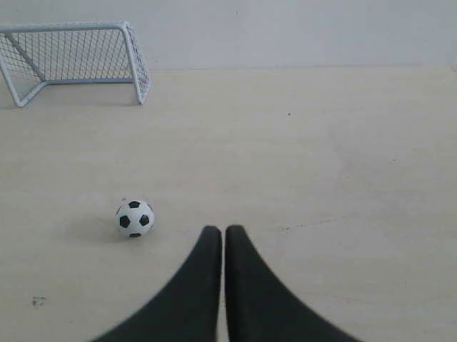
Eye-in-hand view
How far back from the lens is the soccer ball? Report lengths in mm. Leave out the unit.
325
What's the camera depth reading for the goal? Report lengths in mm. Leave out the unit.
664
Compute the norm of the vector from the goal at (x=79, y=60) to the soccer ball at (x=134, y=217). Report lengths in mm. Leave out the unit.
455
How wide is the soccer ball, so I know how far to open the claw? Report lengths in mm. Leave out the unit.
34
